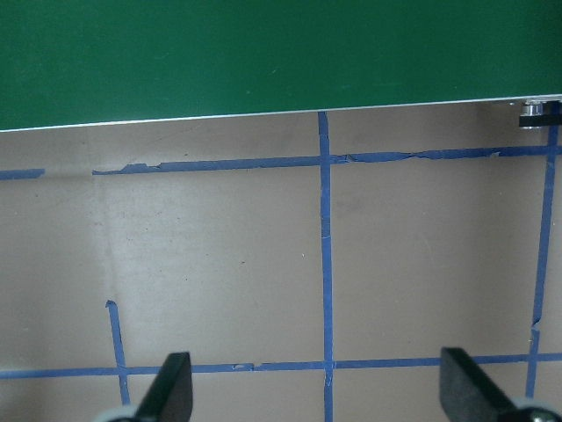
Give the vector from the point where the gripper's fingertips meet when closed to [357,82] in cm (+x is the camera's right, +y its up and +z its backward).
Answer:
(5.2, 16.7, -18.8)

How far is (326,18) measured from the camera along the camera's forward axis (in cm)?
34.0

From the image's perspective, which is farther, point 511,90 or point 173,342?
point 173,342

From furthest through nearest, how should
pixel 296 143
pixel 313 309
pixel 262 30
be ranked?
1. pixel 313 309
2. pixel 296 143
3. pixel 262 30

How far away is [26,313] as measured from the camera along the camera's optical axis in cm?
47.1

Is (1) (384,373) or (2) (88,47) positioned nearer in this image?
(2) (88,47)

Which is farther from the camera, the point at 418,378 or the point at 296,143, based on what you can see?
the point at 418,378

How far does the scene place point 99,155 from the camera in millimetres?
434

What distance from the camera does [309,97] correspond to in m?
0.350

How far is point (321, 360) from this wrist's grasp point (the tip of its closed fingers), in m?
0.341

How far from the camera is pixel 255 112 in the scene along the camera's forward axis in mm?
353

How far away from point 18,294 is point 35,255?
53 millimetres

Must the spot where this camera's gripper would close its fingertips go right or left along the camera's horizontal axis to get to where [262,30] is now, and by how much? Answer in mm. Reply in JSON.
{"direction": "left", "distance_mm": 28}

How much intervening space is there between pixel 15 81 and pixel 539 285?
22.23 inches

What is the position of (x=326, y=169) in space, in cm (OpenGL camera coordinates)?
(4.6, 4.4, -43.4)

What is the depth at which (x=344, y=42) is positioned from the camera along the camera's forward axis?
34.3cm

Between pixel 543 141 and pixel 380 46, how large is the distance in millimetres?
218

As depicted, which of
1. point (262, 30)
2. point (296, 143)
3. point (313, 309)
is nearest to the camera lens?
point (262, 30)

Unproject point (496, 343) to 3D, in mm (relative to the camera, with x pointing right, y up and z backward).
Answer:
(247, -153, -471)

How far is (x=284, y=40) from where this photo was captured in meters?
0.343

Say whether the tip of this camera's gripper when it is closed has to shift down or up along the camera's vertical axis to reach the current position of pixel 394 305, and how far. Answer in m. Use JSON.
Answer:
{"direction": "down", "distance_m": 0.050}

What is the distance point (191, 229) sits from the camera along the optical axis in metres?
0.449

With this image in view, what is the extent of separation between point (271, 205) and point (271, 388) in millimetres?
222

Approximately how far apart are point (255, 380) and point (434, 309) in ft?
0.733

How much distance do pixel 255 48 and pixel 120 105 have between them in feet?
0.415

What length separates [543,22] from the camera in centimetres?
33.6

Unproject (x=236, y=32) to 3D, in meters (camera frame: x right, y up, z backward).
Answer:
(-0.039, 0.149, -0.343)
